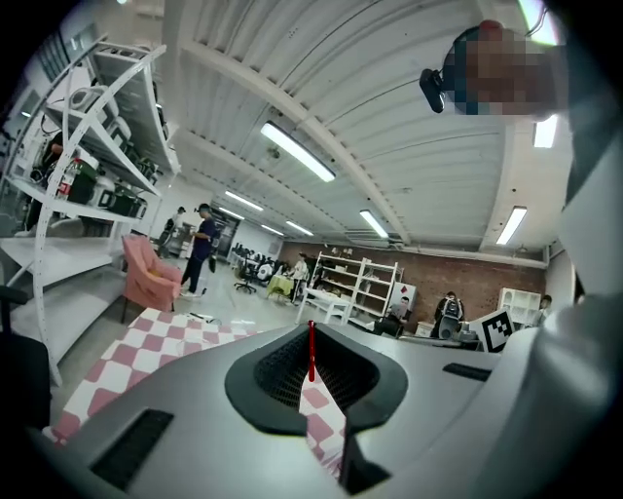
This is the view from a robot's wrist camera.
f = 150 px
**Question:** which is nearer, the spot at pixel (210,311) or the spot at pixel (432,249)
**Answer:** The spot at pixel (210,311) sits closer.

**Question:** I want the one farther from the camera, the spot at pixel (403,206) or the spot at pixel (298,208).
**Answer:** That's the spot at pixel (298,208).

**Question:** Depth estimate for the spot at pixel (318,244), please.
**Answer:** 5.37 metres.

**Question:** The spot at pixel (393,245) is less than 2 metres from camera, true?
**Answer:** no

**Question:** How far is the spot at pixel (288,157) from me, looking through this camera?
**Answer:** I'd estimate 2.36 metres.

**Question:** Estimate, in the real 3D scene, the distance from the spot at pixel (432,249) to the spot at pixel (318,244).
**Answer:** Best guess: 3.62 metres.

